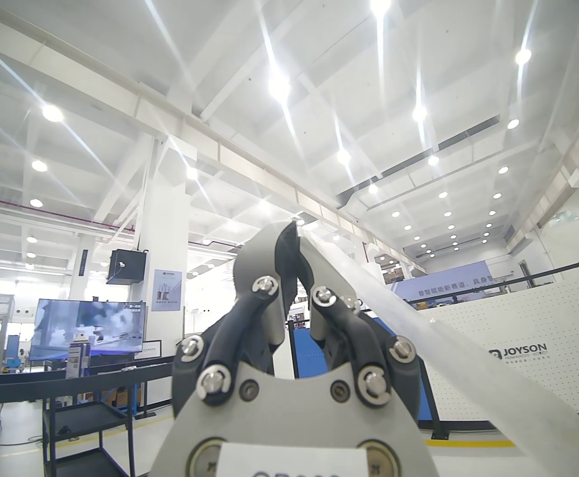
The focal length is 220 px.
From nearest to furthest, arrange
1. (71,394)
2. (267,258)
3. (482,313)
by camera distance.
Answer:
(267,258) → (71,394) → (482,313)

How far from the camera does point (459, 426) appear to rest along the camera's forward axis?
1.628 metres

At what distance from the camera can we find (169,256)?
4.205 meters

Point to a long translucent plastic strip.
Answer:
(407, 325)

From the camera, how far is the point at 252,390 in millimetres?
61

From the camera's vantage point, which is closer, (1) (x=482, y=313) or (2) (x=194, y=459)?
(2) (x=194, y=459)

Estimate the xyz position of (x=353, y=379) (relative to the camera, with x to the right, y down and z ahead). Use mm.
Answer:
(17, 41, 62)

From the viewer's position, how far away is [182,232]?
4.639m

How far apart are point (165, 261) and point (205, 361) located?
15.638ft

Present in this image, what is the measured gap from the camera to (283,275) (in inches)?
3.87

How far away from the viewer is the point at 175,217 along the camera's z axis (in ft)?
15.249

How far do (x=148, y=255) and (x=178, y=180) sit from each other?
1.989 m

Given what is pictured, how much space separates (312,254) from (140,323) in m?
4.161

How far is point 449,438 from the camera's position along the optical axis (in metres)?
1.611

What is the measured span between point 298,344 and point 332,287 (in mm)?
2928

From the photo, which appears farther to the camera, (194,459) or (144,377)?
(144,377)

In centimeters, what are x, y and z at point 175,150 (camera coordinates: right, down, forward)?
(-270.8, -200.7, 477.1)

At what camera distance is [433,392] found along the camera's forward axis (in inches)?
71.39
